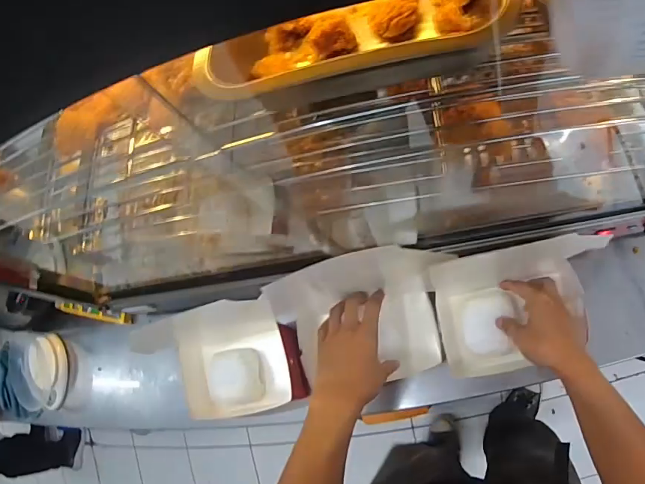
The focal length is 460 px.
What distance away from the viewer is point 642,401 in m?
1.154

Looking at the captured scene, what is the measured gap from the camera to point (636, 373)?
1185 millimetres

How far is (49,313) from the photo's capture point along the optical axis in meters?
0.907

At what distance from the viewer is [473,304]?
1.970 feet

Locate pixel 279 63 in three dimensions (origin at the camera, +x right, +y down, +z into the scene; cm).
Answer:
(-3.9, -13.4, 33.7)

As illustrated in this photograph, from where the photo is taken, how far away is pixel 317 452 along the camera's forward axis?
437 millimetres

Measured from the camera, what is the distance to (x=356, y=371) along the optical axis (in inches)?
20.13

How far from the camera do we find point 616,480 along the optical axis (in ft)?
1.125

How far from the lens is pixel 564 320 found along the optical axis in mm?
468

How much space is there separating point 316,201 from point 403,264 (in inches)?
5.56

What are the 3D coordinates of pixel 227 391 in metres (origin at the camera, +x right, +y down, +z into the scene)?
(-0.156, 0.225, 0.676)

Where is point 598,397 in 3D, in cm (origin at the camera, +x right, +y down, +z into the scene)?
(27.0, 16.5, 38.6)

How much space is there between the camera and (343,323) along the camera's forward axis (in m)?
0.570
